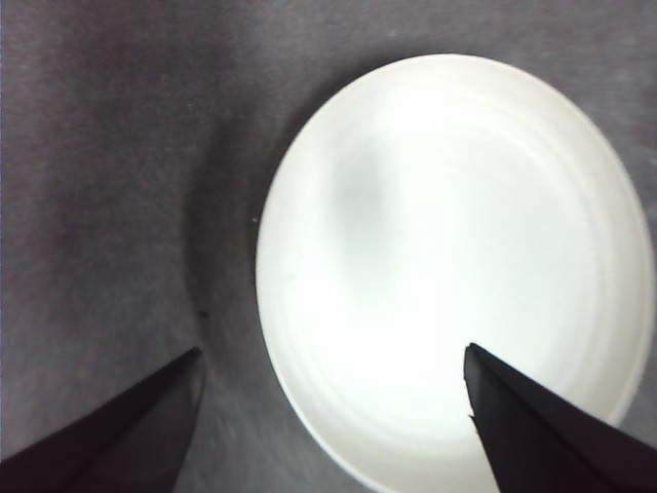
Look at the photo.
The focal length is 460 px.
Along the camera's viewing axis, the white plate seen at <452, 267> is 9.2 inches out.
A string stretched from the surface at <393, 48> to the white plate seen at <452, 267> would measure 4.5 inches.
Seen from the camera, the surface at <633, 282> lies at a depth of 10.2 inches.
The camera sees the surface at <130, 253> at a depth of 7.7 inches.
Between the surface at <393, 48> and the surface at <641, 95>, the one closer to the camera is the surface at <393, 48>.
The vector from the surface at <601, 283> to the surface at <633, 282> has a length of 0.7 inches.
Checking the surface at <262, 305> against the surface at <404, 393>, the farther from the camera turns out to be the surface at <404, 393>.
